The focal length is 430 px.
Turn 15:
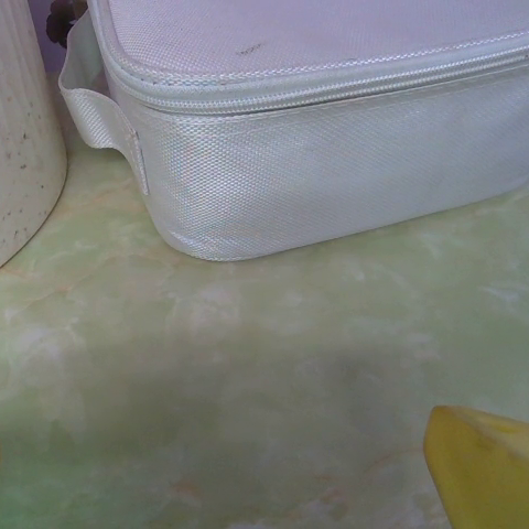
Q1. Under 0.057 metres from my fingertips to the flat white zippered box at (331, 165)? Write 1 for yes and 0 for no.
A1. 0

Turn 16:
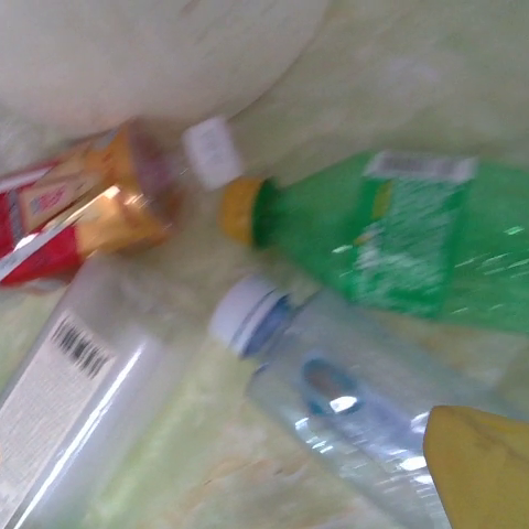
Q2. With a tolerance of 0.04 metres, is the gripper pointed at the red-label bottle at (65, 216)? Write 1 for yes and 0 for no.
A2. 0

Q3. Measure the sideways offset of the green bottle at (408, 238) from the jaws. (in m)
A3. right 0.065

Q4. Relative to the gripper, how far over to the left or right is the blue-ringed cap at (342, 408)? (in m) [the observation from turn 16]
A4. right 0.045

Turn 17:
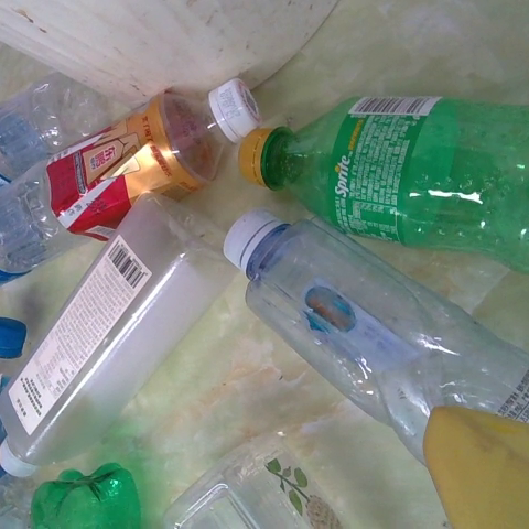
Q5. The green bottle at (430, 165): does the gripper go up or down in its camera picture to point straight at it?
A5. up

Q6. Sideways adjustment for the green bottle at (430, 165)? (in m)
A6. right 0.079

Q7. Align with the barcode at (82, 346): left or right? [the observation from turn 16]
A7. left

